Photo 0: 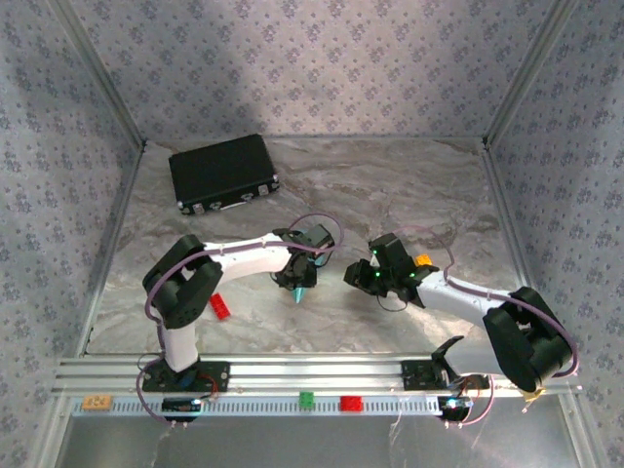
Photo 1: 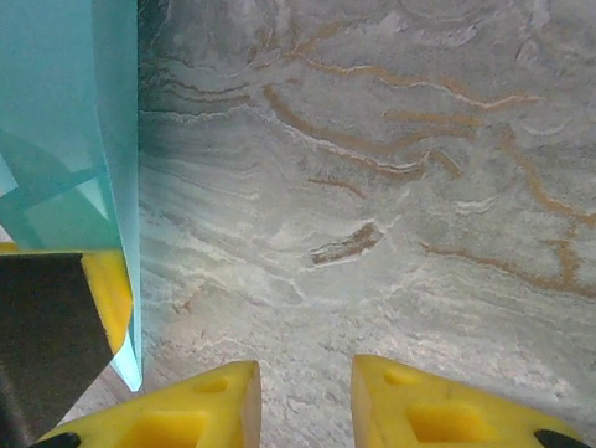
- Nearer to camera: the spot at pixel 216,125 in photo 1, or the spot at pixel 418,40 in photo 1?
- the spot at pixel 418,40 in photo 1
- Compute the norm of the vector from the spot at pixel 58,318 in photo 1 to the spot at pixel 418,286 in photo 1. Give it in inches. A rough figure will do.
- 4 inches
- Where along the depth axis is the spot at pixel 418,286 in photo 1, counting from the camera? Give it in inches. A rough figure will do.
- 5 inches
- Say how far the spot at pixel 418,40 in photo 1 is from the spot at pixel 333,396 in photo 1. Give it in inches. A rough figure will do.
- 4 inches
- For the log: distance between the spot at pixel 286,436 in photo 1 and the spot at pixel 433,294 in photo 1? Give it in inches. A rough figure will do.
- 3 inches
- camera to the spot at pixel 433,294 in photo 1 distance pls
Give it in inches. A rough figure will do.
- 5 inches
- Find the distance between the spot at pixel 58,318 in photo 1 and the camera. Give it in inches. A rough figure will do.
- 6 inches
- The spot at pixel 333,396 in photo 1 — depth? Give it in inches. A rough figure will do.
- 6 inches
